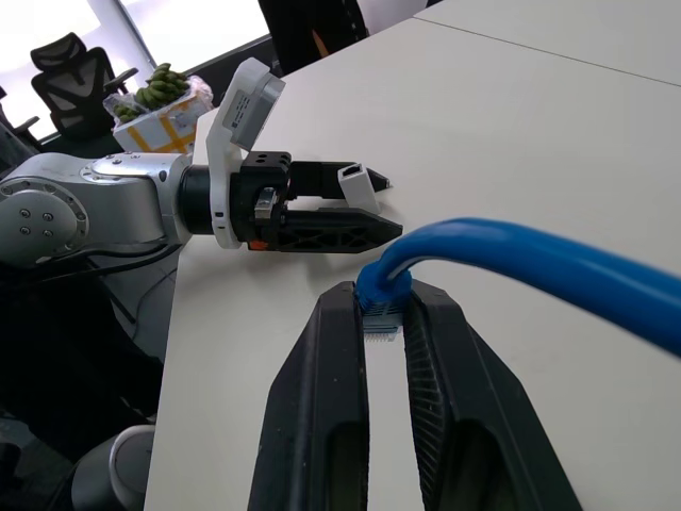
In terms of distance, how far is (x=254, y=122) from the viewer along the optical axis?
0.238 metres

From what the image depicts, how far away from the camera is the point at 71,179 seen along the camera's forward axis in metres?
0.256

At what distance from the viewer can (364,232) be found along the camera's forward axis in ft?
0.820

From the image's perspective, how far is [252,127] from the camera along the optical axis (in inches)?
9.40

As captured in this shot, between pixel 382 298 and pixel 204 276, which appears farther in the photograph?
pixel 204 276

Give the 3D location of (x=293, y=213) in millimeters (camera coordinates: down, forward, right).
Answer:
(-28, 256, -24)

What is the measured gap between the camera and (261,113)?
0.771 feet

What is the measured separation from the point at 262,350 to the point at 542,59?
37.1cm

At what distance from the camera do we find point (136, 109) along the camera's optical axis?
1570 mm

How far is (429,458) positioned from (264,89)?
0.692ft

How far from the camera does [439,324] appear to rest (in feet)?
0.242

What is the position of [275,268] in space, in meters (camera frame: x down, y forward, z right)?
(0.007, 0.290, -0.040)

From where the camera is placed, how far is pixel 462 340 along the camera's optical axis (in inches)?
2.77

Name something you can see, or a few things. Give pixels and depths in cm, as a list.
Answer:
- coupler [362, 183]: 27.4 cm

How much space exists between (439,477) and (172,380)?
216 mm

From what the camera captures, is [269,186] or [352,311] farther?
[269,186]

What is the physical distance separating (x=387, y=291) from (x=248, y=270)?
0.752ft

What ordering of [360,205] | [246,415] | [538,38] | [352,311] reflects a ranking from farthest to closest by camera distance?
[538,38] → [360,205] → [246,415] → [352,311]
